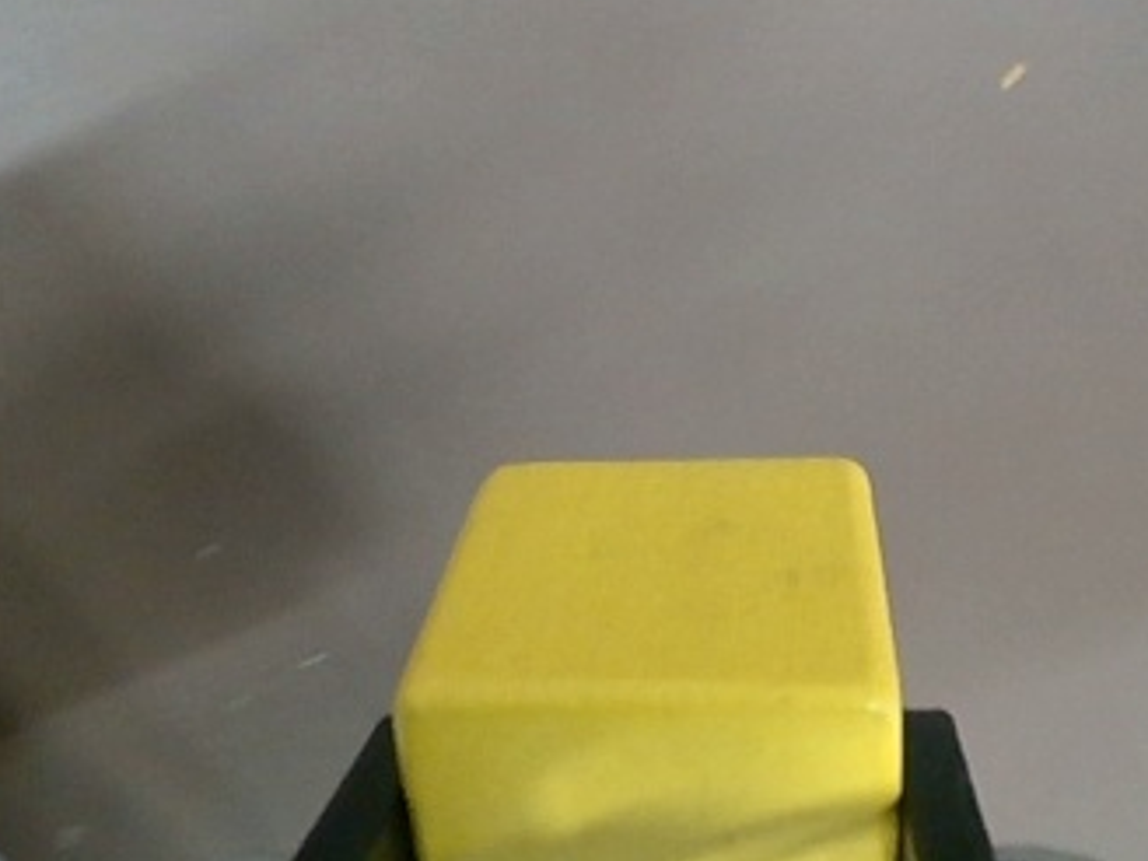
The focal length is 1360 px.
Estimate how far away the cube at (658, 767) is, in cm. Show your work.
True size ≈ 4.8 cm
Edge pixels: (405, 791), (903, 745)
Size in pixels = sqrt((903 - 405)^2 + (791 - 745)^2) = 500 px
Depth = focal length * true size / size in pixels = 1360 * 4.8 / 500 = 13.1 cm
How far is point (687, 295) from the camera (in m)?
0.44
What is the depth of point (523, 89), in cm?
40.8
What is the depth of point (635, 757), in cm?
12.8
